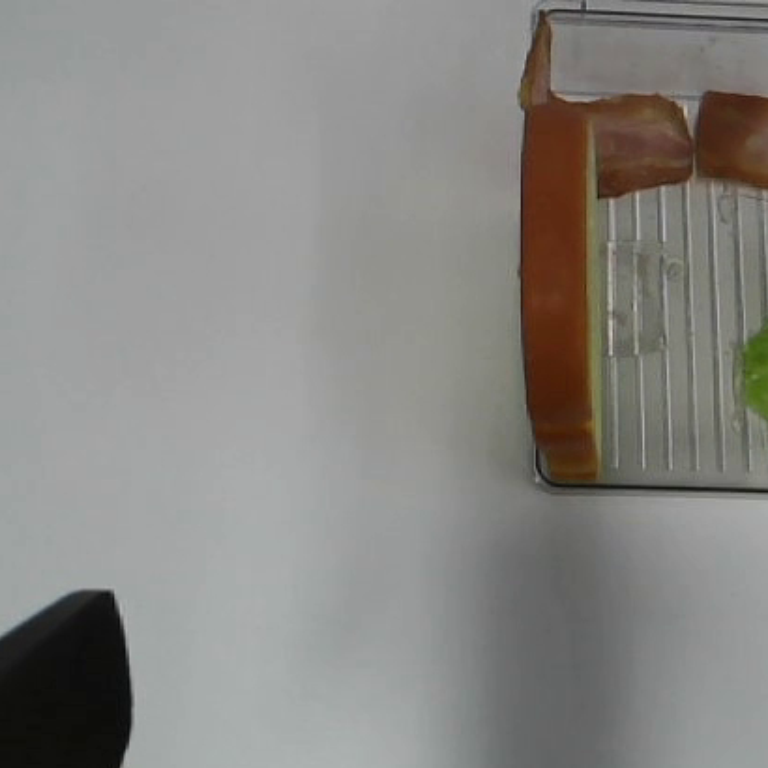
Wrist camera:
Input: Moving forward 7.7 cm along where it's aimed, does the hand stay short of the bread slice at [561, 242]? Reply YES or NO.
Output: YES
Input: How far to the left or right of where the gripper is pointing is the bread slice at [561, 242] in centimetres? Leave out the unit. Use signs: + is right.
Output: 2.7
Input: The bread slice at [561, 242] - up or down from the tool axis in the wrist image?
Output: up
